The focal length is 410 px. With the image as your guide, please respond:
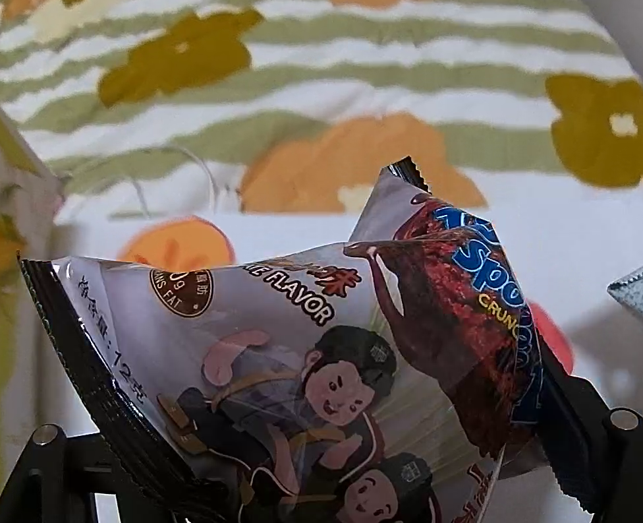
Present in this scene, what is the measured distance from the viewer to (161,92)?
0.531m

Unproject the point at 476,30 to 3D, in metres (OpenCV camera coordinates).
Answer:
(0.255, -0.399, 0.579)

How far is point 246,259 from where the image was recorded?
0.221 m

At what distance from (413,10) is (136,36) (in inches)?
20.28

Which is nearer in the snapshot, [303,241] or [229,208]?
[303,241]

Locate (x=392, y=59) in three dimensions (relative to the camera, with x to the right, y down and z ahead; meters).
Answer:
(0.101, -0.307, 0.555)

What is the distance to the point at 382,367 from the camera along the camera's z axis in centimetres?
6.4

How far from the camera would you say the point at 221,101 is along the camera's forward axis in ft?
1.678

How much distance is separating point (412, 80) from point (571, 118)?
0.245m

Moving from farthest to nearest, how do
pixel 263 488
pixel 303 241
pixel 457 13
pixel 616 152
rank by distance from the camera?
pixel 457 13 → pixel 616 152 → pixel 303 241 → pixel 263 488

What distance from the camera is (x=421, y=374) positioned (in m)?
0.064

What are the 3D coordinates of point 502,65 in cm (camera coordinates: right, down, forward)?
(27.5, -30.7, 53.5)

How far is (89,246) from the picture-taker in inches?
8.91

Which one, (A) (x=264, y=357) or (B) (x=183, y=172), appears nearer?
(A) (x=264, y=357)

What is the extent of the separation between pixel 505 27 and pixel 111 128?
2.209 ft

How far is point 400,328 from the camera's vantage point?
0.223 feet

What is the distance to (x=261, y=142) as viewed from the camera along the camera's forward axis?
0.474 meters

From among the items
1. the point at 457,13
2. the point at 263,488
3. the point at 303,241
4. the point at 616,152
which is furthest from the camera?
the point at 457,13

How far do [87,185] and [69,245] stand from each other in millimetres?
300

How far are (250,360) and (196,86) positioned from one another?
0.565m

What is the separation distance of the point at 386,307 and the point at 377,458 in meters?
0.026

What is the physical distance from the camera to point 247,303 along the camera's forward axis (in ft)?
0.224

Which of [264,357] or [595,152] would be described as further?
[595,152]
